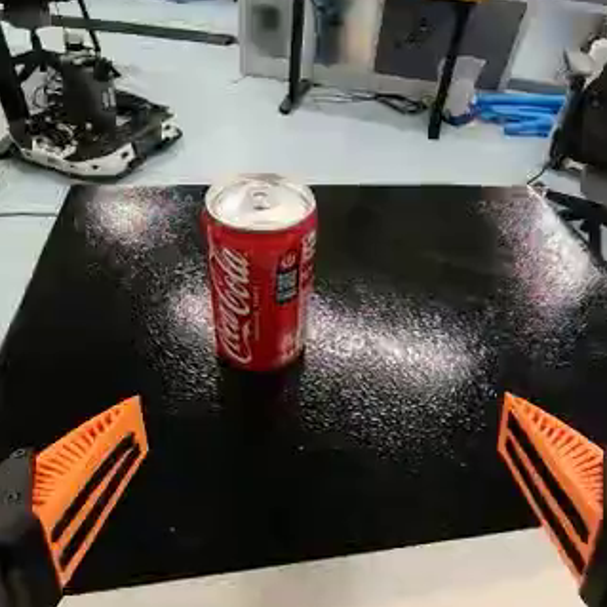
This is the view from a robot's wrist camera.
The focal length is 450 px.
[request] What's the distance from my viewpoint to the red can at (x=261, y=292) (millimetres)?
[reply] Maybe 233 mm.
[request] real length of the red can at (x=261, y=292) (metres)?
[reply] Somewhere around 0.114 m.
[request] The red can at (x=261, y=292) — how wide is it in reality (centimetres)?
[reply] I'd put it at 5.5 cm.
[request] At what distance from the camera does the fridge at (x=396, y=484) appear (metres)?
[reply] The depth is 0.235 m.
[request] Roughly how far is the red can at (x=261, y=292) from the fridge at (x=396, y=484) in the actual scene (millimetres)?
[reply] I'd say 122 mm.
